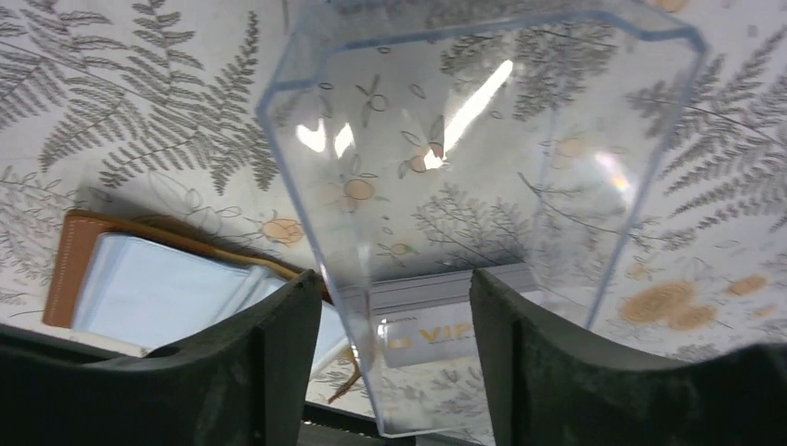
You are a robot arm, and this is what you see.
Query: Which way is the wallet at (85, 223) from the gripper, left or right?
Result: left
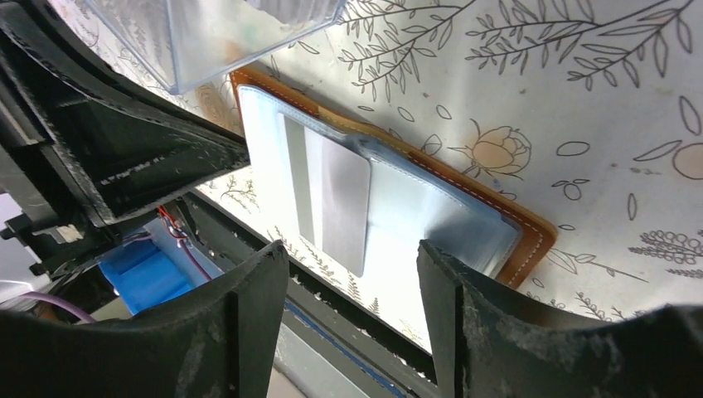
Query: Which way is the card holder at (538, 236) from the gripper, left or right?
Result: right
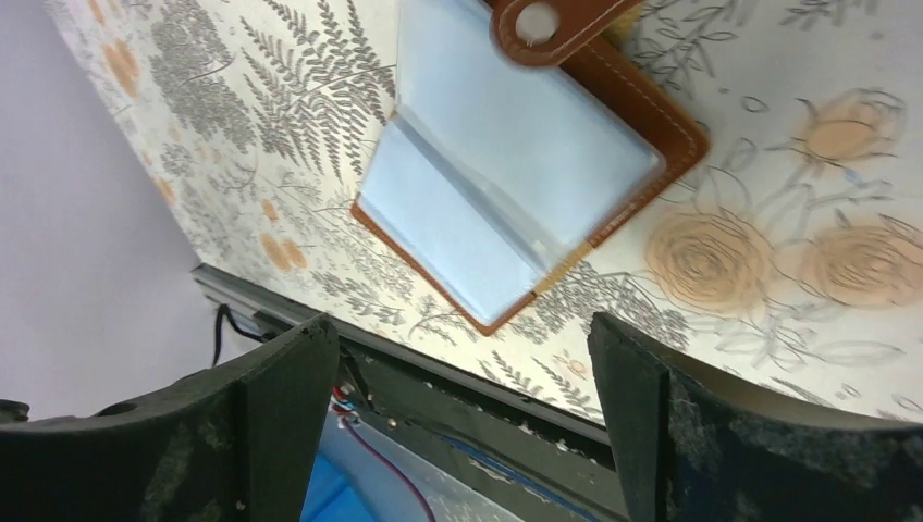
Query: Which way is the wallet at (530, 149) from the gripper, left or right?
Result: right
